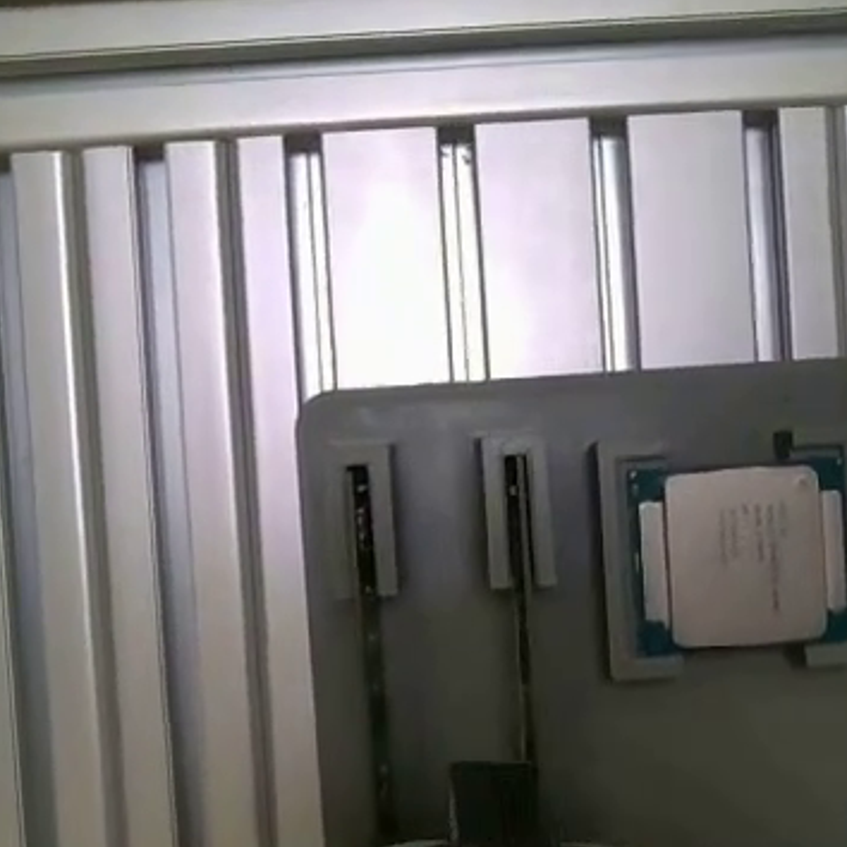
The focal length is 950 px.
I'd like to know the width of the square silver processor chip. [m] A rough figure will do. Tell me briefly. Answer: 0.04 meters or so.
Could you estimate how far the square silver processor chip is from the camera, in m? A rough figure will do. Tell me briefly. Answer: Somewhere near 0.22 meters.
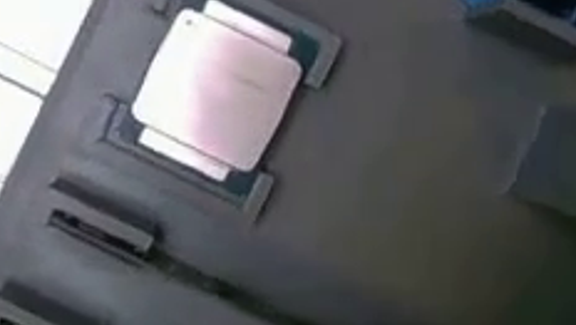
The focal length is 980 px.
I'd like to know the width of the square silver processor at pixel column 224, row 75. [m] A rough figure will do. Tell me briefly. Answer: 0.04 meters or so.
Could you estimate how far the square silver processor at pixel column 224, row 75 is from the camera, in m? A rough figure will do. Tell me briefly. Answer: Somewhere near 0.30 meters.
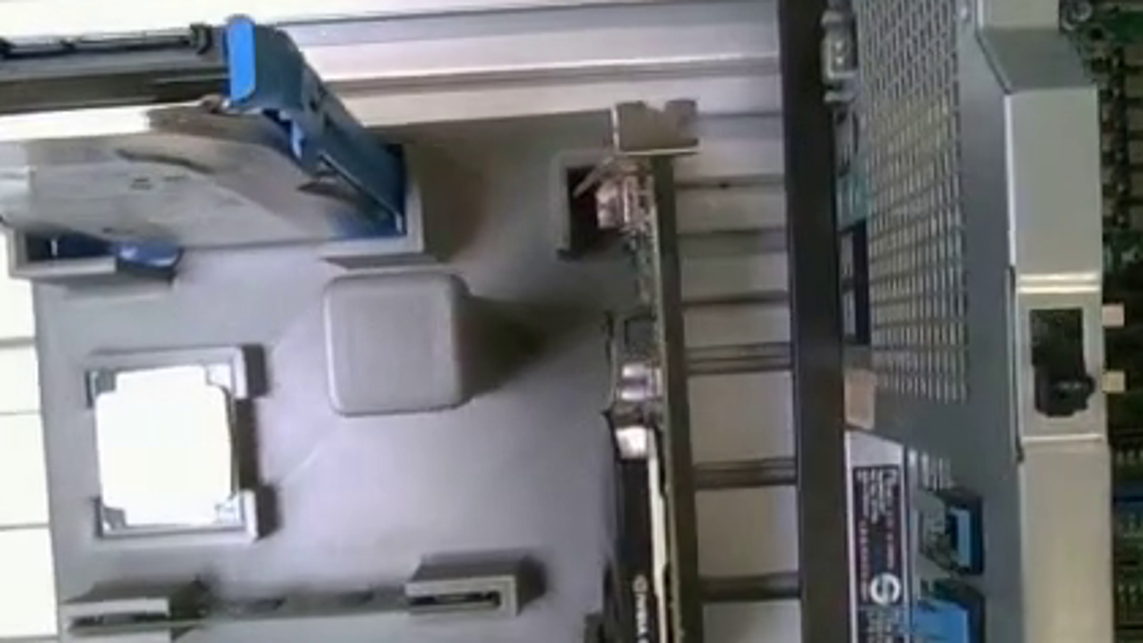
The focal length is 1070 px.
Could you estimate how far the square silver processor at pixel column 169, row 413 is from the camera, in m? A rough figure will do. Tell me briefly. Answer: Somewhere near 0.34 meters.
